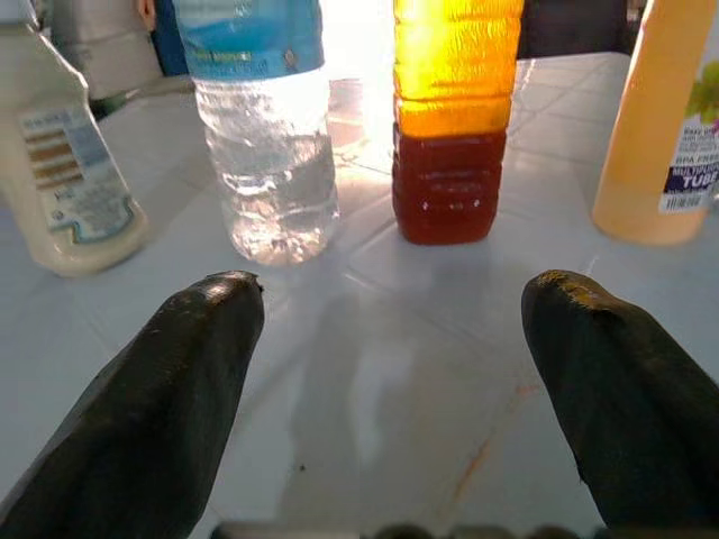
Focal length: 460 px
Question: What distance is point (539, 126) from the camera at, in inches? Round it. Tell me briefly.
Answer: Close to 17 inches.

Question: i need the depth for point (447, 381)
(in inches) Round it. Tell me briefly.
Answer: The depth is 7 inches.

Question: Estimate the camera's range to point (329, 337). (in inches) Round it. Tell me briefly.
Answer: I'd say 8 inches.

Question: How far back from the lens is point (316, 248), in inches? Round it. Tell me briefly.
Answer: About 10 inches.

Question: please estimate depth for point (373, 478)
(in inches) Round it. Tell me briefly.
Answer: Point (373, 478) sits about 6 inches away.

